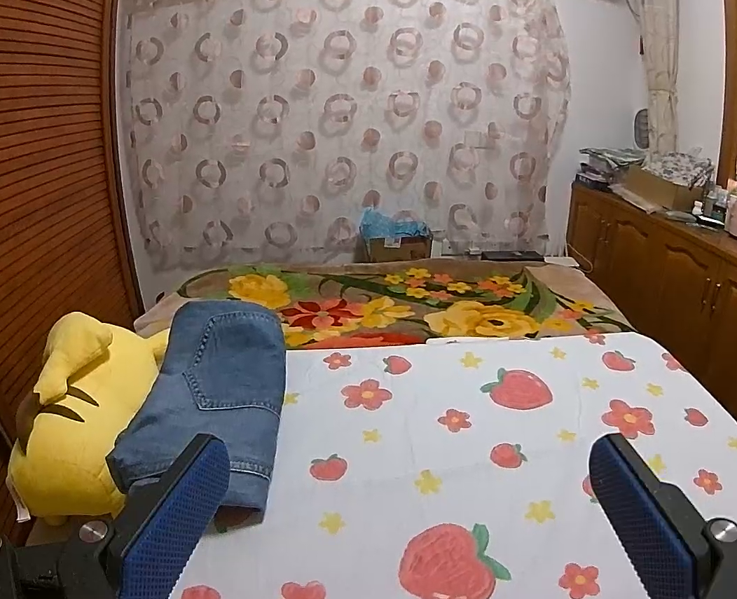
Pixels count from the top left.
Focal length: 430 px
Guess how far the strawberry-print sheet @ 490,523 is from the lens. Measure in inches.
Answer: 11.8
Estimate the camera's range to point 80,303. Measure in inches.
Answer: 34.7
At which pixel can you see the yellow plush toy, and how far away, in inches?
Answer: 69,418, 19.0 inches
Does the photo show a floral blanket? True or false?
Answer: true
